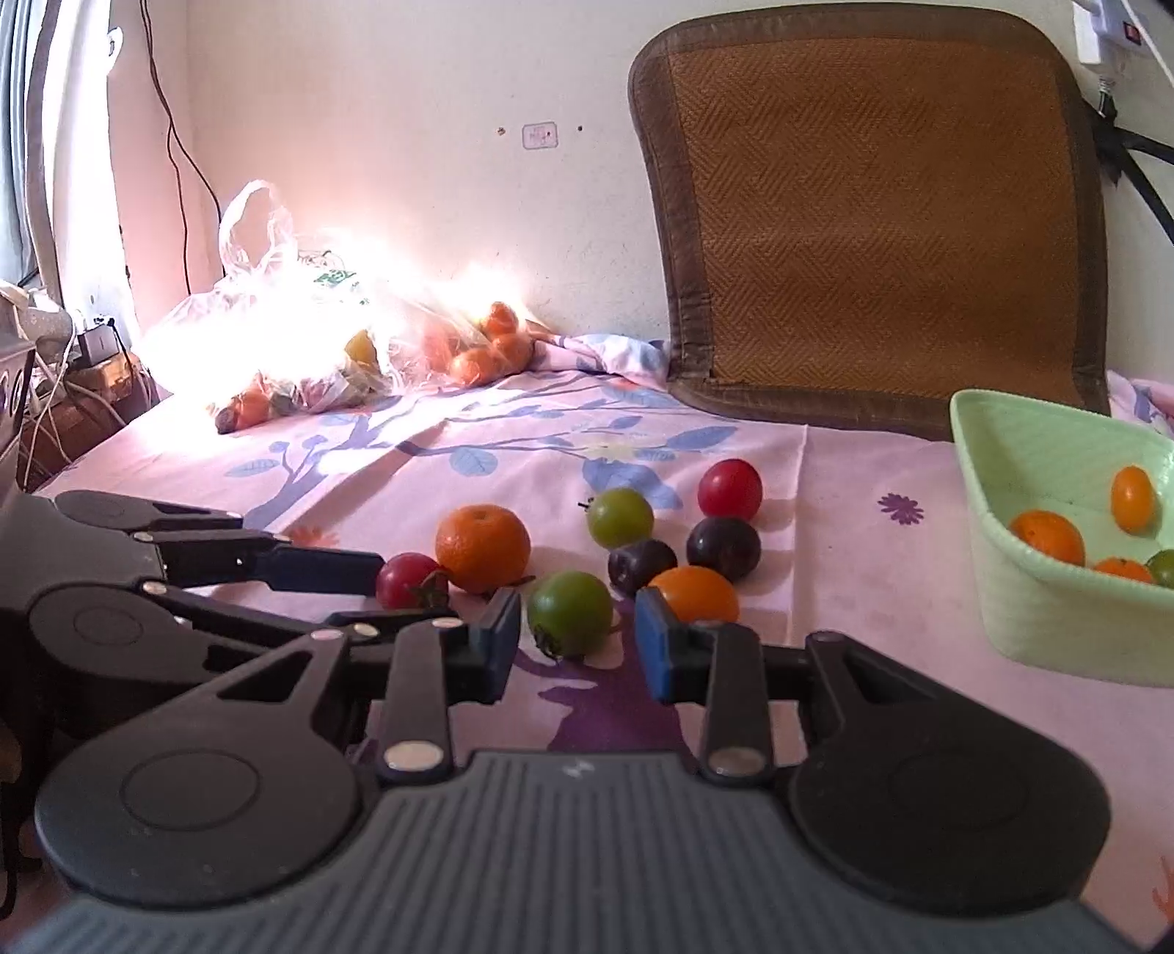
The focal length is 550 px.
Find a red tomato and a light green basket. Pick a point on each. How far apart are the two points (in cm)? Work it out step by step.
Red tomato: at (731, 485), depth ≈ 23.1 cm
Light green basket: at (1029, 455), depth ≈ 22.3 cm
Offset across the image ≈ 18.1 cm
Depth offset = 23.1 − 22.3 = 0.8 cm
Straight-line distance = √(offset across the image² + depth offset²) = √(18.1² + 0.8²) = 18.1 cm
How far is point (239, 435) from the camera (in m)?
0.40
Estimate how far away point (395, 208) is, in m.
0.50
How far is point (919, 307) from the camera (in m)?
0.34
